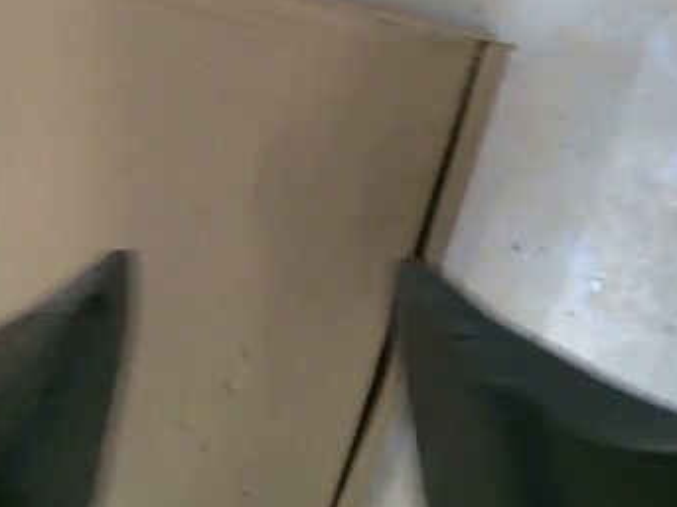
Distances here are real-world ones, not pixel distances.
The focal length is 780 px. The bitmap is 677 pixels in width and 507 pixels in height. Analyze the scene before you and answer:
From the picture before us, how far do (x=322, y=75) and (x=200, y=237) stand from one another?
0.05 meters

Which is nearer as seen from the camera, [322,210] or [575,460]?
[575,460]

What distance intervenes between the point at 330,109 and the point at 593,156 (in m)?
0.09

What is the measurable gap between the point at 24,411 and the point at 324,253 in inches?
4.73

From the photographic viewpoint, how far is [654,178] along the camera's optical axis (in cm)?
23.9

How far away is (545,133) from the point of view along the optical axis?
0.791 feet

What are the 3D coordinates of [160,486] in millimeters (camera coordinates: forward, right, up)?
(226, -51, -66)

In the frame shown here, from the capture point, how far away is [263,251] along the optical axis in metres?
0.20

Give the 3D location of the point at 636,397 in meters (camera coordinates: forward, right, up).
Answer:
(0.090, 0.033, -0.016)

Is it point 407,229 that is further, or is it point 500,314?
point 500,314

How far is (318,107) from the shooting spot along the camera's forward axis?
0.630ft

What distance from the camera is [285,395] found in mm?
211

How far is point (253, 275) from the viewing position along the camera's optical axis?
20.5 cm

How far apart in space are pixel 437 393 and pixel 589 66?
0.15 metres

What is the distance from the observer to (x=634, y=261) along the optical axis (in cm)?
24.6

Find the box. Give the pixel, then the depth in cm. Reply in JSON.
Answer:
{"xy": [38, 186], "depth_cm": 21.1}

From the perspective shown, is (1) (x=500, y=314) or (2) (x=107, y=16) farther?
(1) (x=500, y=314)

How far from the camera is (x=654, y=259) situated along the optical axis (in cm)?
24.5
